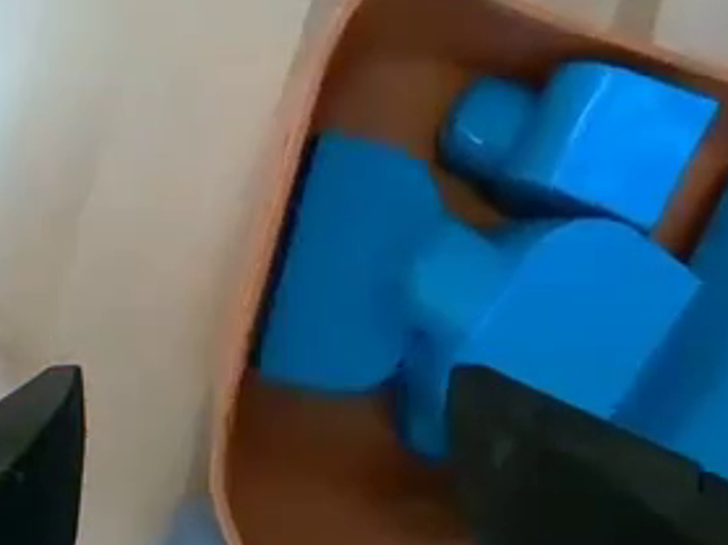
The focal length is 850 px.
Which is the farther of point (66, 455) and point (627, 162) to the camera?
point (627, 162)

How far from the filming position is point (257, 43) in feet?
0.773

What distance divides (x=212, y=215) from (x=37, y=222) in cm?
4.9

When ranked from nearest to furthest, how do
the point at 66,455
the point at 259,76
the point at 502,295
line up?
the point at 66,455
the point at 502,295
the point at 259,76

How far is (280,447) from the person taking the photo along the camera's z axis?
237mm

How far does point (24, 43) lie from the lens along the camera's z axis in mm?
214

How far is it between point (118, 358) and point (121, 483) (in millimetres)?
37

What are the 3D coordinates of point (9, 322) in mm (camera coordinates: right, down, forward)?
(-98, 14, 221)

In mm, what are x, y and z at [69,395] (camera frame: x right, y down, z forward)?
(-33, 14, 91)

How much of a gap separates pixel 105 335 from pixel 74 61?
7.7cm

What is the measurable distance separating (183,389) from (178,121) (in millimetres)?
77

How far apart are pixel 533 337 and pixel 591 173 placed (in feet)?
0.131

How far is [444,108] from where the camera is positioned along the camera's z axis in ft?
0.820

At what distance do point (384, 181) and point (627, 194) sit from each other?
0.055m

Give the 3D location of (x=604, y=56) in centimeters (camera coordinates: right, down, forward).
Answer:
(5.7, -5.3, 22.3)

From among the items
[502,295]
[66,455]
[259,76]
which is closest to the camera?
[66,455]

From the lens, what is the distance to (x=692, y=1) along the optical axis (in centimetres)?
28.0

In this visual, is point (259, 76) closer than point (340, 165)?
No

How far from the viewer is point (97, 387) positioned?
232mm

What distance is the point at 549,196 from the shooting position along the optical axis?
8.37 inches

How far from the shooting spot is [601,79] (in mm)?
208

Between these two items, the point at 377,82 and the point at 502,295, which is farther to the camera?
the point at 377,82

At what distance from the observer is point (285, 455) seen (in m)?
0.235
